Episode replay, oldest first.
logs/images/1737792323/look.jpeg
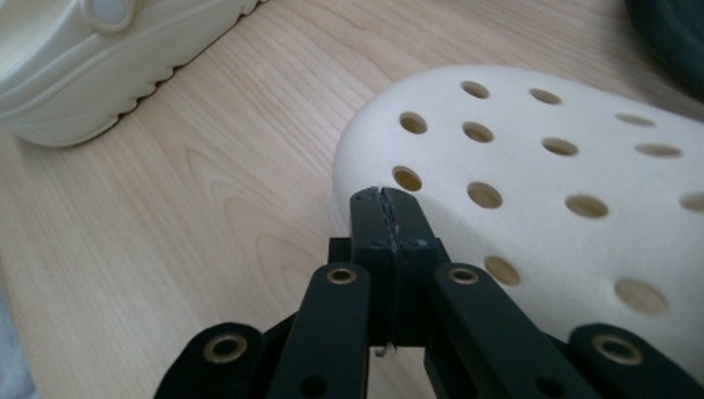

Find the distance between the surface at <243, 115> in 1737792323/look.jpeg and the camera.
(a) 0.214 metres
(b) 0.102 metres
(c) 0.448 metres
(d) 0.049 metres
a
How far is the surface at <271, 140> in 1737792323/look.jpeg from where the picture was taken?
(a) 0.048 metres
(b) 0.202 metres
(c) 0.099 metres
b
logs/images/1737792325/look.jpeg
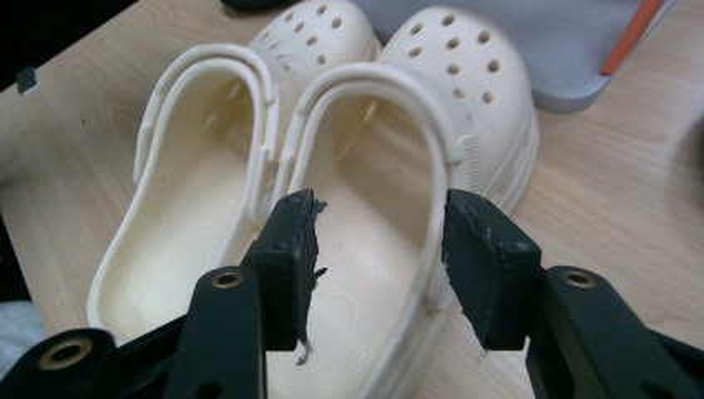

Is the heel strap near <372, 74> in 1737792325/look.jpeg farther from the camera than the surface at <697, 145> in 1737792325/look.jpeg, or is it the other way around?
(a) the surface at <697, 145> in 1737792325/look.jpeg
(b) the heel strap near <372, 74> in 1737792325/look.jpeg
a
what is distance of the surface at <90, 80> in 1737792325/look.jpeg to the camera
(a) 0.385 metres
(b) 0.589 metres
a
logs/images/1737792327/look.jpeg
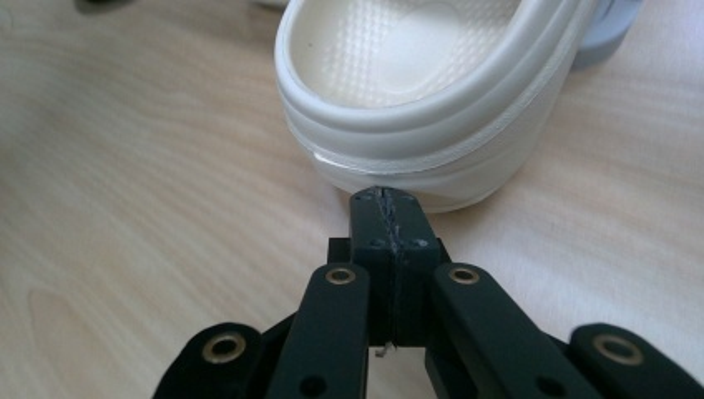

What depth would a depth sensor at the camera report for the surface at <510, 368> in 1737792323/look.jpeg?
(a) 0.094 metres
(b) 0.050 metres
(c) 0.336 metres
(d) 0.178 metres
b
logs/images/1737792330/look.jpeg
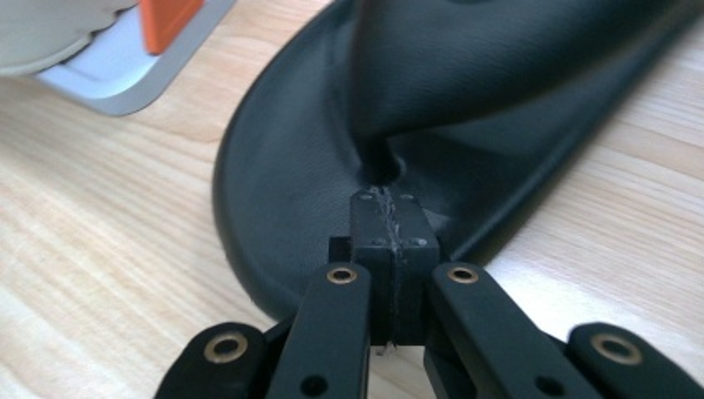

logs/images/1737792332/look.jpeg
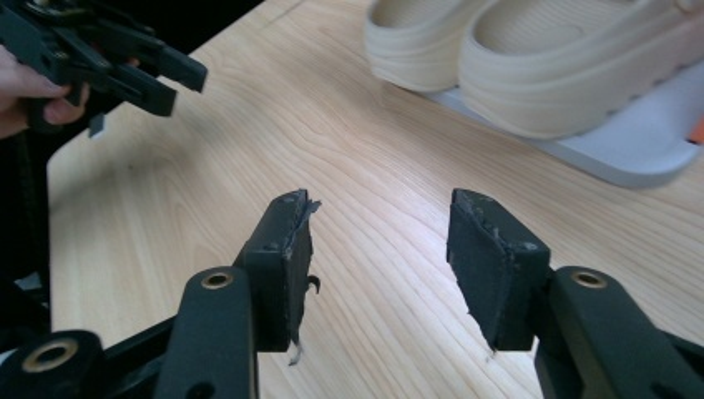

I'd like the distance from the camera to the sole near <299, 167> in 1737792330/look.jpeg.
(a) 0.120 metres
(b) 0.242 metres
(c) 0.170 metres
a
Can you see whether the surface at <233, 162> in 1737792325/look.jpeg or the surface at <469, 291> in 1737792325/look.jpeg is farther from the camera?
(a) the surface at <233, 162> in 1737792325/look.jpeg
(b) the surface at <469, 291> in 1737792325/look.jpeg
a
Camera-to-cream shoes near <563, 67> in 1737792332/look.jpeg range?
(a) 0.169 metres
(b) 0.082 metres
a
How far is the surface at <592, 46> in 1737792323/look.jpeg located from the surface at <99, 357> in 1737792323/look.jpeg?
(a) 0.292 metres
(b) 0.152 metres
a
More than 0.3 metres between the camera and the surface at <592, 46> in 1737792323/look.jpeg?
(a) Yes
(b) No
b
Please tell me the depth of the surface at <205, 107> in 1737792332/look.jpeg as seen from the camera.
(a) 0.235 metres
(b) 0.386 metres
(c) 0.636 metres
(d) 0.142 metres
b
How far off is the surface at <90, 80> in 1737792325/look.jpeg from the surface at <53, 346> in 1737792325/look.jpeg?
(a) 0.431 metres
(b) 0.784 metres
a
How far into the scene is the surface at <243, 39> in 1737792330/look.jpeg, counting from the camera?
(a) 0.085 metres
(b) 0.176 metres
b
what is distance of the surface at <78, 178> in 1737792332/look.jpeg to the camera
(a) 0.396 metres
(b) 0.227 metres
a
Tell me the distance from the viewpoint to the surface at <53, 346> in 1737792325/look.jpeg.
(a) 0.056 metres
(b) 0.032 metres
a
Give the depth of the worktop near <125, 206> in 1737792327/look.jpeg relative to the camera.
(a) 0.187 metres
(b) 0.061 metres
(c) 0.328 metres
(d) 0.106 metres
a
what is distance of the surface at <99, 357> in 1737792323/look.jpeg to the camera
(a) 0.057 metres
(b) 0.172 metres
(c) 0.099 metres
b
